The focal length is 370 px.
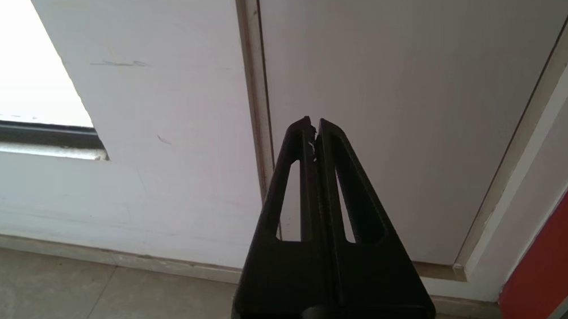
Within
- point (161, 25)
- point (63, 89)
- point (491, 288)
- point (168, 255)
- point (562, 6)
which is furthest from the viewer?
point (168, 255)

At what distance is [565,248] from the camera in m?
0.740

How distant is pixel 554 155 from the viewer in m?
0.707

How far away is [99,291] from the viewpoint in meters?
1.254

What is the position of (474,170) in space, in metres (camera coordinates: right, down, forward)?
(0.414, 0.022, 0.814)

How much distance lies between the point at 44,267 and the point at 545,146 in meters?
1.541

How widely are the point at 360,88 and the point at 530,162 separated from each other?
364mm

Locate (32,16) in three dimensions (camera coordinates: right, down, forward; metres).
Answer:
(-0.536, -0.305, 0.774)

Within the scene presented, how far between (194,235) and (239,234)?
0.149m

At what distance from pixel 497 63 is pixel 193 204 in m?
0.780

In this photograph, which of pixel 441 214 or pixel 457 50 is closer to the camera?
pixel 457 50

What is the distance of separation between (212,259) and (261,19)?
808mm

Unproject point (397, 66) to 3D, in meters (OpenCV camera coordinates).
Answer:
(0.210, -0.173, 0.685)

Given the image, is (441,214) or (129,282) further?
(129,282)

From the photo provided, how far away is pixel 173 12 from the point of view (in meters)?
0.654

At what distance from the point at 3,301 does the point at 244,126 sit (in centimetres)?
110.8

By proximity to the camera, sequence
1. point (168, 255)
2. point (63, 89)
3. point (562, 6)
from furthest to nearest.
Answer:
point (168, 255) → point (63, 89) → point (562, 6)

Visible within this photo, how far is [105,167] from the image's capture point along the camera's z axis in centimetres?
97.9

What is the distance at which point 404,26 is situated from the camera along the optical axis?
633 mm

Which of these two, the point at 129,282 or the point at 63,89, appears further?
the point at 129,282

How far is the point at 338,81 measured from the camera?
2.387 ft

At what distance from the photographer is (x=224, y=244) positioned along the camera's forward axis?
1.134 m

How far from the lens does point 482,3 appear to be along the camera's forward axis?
1.929ft
